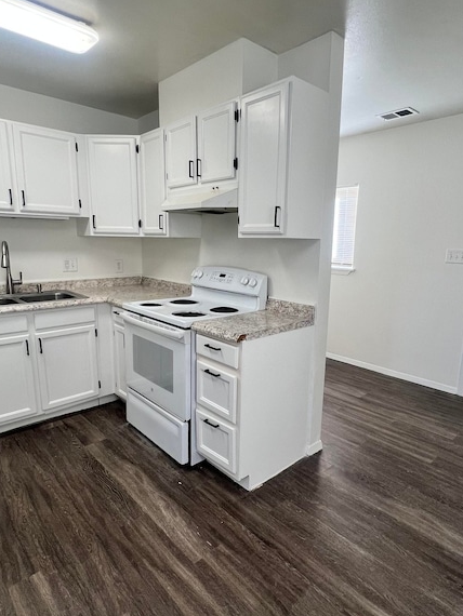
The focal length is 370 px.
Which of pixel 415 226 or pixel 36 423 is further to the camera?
pixel 415 226

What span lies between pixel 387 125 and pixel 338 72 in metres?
1.86

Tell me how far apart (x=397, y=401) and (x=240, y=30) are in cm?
315

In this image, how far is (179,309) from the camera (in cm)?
264

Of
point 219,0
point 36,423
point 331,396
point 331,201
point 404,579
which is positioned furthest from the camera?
point 331,396

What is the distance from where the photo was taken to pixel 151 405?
2603mm

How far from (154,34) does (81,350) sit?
226 centimetres

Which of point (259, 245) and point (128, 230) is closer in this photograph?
point (259, 245)

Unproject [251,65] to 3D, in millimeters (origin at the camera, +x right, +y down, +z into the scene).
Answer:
(129, -1494, 2291)

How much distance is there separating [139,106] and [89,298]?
1893 millimetres

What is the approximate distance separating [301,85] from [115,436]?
2.60m

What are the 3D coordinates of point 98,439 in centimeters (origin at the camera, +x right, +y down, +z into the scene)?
(-96, 96, 273)

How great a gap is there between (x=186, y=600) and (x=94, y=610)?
0.36 metres

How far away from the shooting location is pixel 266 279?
2553 millimetres

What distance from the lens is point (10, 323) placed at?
104 inches

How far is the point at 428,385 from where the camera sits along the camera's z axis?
3.73 m

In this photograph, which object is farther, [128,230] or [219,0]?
[128,230]

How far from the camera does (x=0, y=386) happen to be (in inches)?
105

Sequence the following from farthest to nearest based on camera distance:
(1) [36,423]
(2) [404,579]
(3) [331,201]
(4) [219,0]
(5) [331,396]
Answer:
(5) [331,396]
(1) [36,423]
(3) [331,201]
(4) [219,0]
(2) [404,579]

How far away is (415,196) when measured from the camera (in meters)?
3.65

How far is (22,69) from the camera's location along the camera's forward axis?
2.73 meters

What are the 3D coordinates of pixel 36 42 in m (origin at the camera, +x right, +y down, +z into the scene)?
(-1.19, -1.63, 2.33)

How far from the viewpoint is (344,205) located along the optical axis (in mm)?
4357
